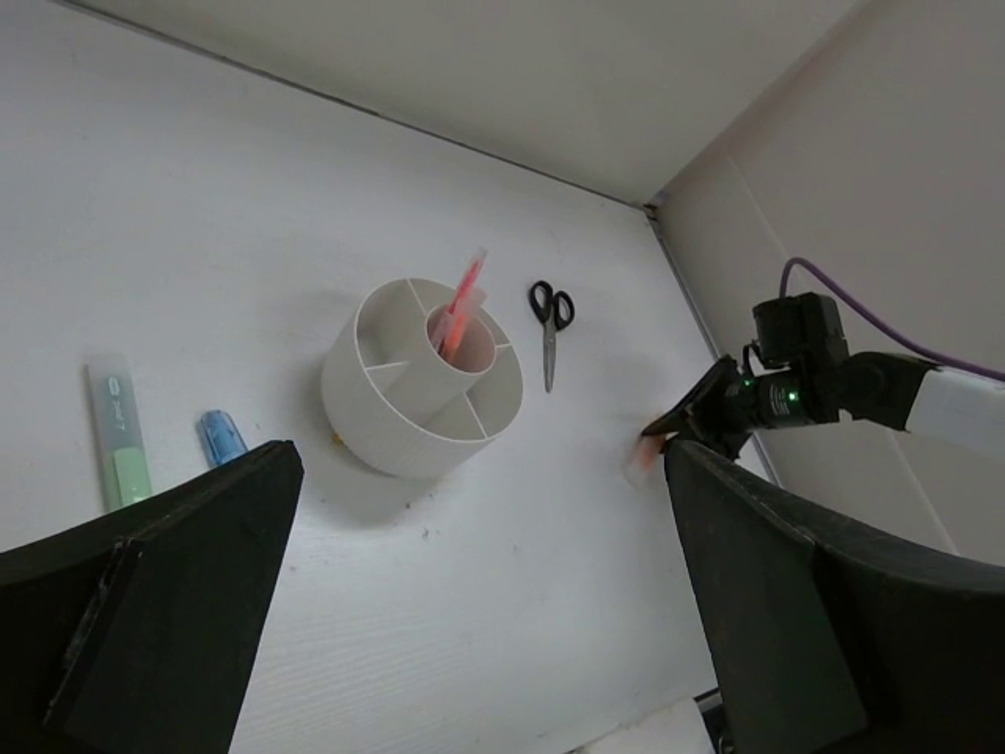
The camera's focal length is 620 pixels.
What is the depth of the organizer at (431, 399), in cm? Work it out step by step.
Actual span ≈ 14.3 cm
Edges: (343, 327), (495, 438)
Apparent span = √((495 - 343)² + (438 - 327)²) = 188 px
Depth = focal length · actual span / apparent span = 620 · 14.3 / 188 = 47.2 cm
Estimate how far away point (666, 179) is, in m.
1.026
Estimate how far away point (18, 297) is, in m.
0.403
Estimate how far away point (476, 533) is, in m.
0.520
